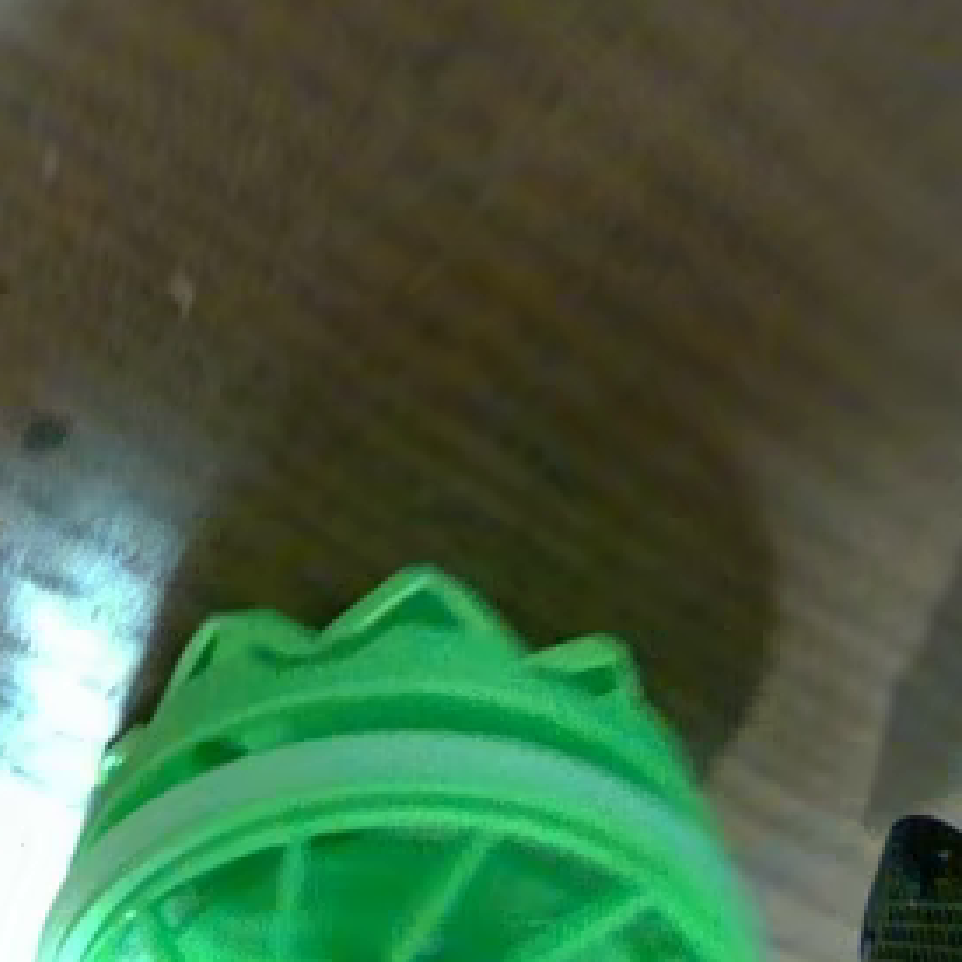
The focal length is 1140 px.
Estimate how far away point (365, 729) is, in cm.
7.4
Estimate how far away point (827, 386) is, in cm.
8.4
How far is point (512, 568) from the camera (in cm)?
9.1
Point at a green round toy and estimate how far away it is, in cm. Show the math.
Location: (397, 907)
Endpoints: (85, 836), (715, 836)
Span in pixels = 715 - 85 = 630 px
True span ≈ 4.2 cm
Depth = focal length × true span / span in pixels = 1140 × 4.2 / 630 = 7.6 cm
